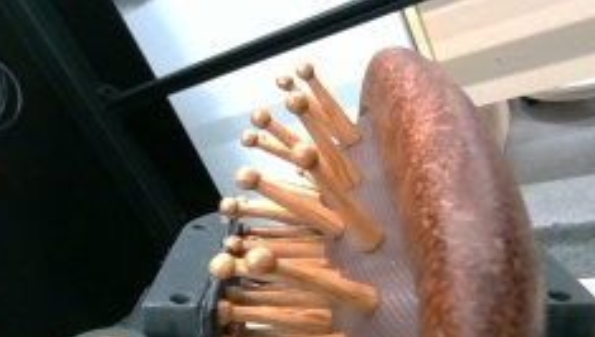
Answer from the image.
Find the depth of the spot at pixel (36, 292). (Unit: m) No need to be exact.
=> 1.3 metres
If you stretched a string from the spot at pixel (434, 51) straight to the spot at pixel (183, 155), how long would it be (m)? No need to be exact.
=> 0.7 metres
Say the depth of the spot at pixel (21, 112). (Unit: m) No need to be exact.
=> 1.3 metres
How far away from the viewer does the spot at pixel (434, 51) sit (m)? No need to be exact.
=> 1.3 metres
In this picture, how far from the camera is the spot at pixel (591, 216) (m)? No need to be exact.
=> 1.3 metres
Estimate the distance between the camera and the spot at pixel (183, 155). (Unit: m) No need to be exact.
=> 1.4 metres
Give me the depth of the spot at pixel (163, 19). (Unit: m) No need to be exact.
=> 1.5 metres
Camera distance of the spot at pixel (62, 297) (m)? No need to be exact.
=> 1.4 metres
